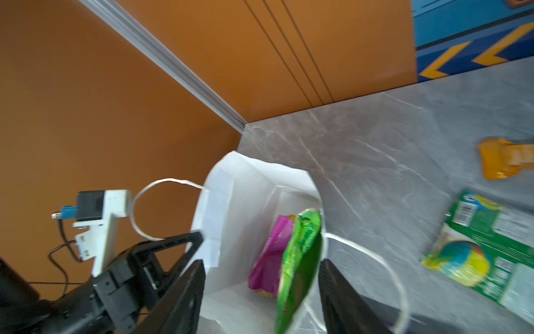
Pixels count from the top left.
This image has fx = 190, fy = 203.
Dragging the green packet seen at x=482, y=251 to the right in the image: away from the centre or toward the centre?
Away from the centre.
Which way would a fan aimed from the purple packet seen at x=264, y=279 at the green packet seen at x=482, y=251 push the air, right or left as seen by the camera?
Right.
